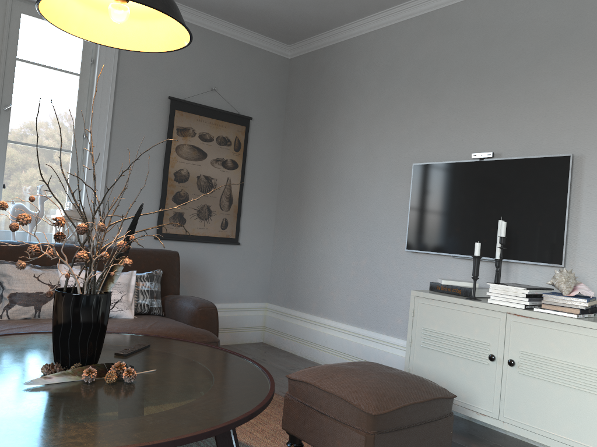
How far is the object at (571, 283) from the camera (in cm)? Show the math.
Endpoints: (555, 270), (593, 296)
True span ≈ 21.9 cm
Apparent span = √((593 − 555)² + (296 − 270)²) = 46 px
Focal length ≈ 520 px
Distance = focal length × true span / apparent span = 520 × 21.9 / 46 = 247.6 cm
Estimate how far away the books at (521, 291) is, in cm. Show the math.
Endpoints: (489, 287), (552, 291)
True span ≈ 31.7 cm
Apparent span = √((552 − 489)² + (291 − 287)²) = 63 px
Distance = focal length × true span / apparent span = 520 × 31.7 / 63 = 261.7 cm
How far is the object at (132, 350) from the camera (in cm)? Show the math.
Endpoints: (115, 356), (149, 343)
True span ≈ 14.5 cm
Apparent span = √((149 − 115)² + (356 − 343)²) = 36 px
Distance = focal length × true span / apparent span = 520 × 14.5 / 36 = 209.4 cm
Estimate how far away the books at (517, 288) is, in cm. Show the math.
Endpoints: (488, 283), (552, 291)
True span ≈ 32.0 cm
Apparent span = √((552 − 488)² + (291 − 283)²) = 64 px
Distance = focal length × true span / apparent span = 520 × 32.0 / 64 = 260.0 cm
